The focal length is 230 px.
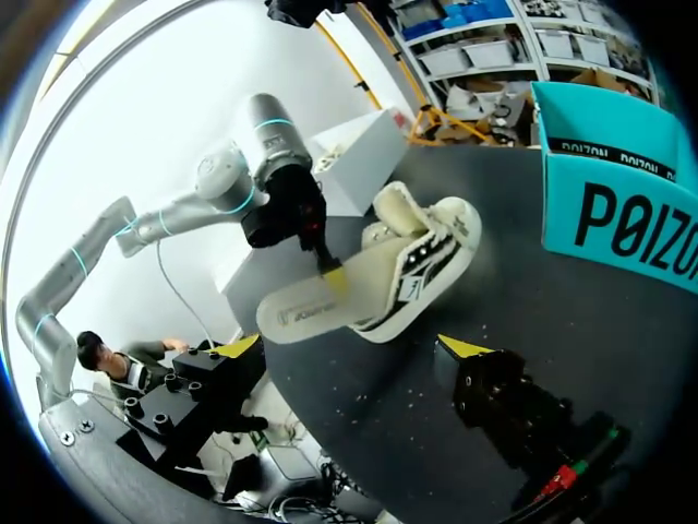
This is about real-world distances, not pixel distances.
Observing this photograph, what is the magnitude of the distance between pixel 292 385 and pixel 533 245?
44.5cm

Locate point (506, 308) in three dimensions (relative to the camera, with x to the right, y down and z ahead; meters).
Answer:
(0.196, 0.061, 0.237)

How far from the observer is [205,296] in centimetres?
142.9

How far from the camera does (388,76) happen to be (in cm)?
167.0

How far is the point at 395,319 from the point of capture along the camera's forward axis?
0.295 meters

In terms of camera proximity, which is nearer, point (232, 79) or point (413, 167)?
point (413, 167)

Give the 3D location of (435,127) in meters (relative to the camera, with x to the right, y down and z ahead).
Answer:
(0.829, -1.286, 1.864)

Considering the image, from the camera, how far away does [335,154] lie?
67.1cm

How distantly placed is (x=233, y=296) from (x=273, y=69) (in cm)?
174.2

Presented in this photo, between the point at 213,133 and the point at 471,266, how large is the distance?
1652 millimetres

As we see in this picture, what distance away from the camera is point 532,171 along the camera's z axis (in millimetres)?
316

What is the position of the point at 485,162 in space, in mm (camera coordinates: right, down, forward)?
(294, -211, 405)

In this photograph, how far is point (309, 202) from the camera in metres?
0.272

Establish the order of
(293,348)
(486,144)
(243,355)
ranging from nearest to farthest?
(243,355), (293,348), (486,144)

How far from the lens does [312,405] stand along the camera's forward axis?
0.305m

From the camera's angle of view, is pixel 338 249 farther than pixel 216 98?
No

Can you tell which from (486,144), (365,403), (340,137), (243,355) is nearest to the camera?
(243,355)

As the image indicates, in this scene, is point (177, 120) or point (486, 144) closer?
point (177, 120)

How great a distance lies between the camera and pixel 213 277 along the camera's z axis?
1.448 metres

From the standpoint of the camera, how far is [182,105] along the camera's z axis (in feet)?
3.156

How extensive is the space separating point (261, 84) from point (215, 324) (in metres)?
1.873

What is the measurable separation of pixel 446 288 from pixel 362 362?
0.160 meters

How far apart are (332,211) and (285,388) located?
428 mm
